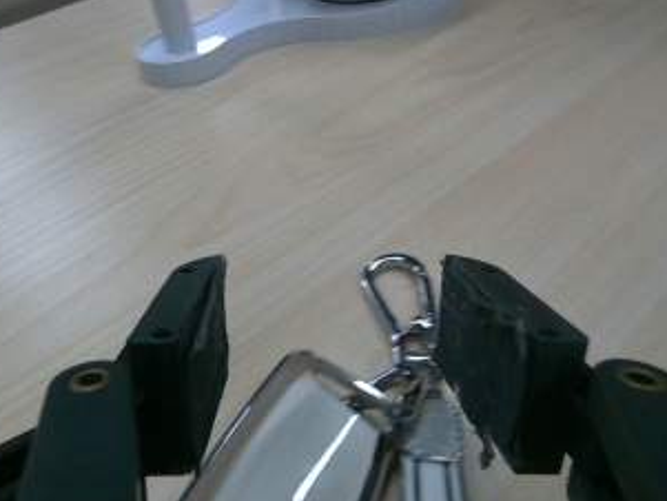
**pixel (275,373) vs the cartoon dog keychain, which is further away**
Can't see any cartoon dog keychain

**Locate the snap hook and estimate the distance from the camera (metres).**
(399,291), 0.166 meters

